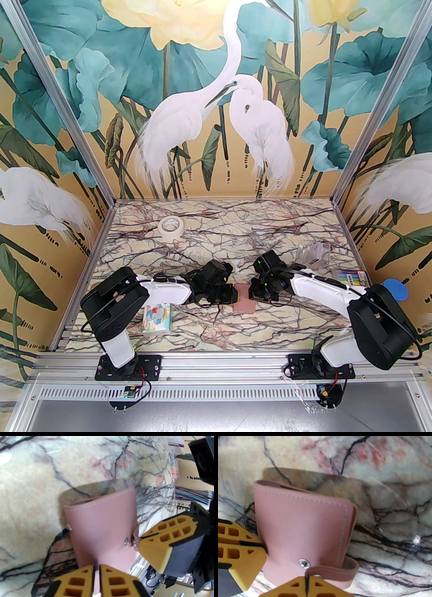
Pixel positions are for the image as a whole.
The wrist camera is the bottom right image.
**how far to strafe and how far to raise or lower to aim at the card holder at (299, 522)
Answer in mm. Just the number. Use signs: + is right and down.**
[-8, -25]

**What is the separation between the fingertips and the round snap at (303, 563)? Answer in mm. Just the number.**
14

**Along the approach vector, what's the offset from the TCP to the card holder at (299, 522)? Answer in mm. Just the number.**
19

